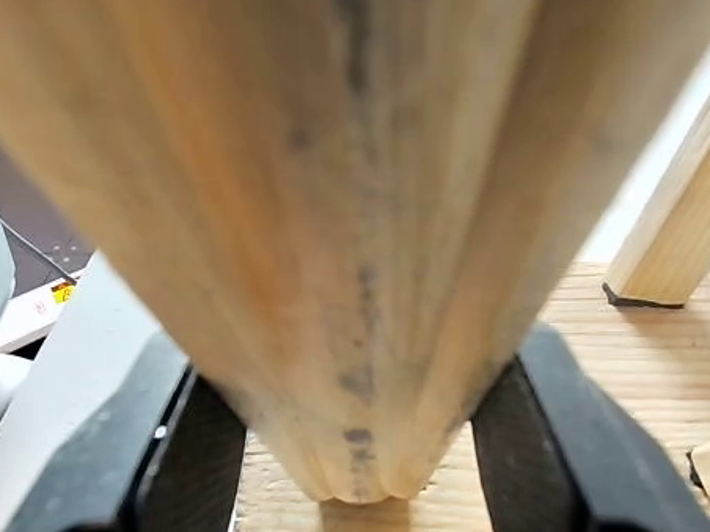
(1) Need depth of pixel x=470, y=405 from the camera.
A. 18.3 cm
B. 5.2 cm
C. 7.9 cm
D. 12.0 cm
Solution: C
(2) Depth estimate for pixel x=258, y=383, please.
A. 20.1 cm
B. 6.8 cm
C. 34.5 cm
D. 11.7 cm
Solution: B
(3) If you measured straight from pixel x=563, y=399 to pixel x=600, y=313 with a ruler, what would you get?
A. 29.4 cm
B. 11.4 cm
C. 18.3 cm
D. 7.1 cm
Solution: C
